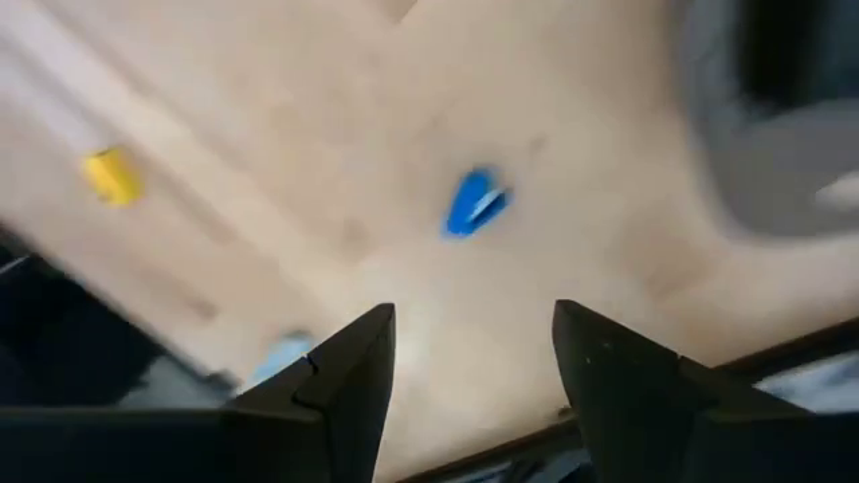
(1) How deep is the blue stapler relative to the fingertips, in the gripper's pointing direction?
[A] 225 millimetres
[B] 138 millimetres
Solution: [B]
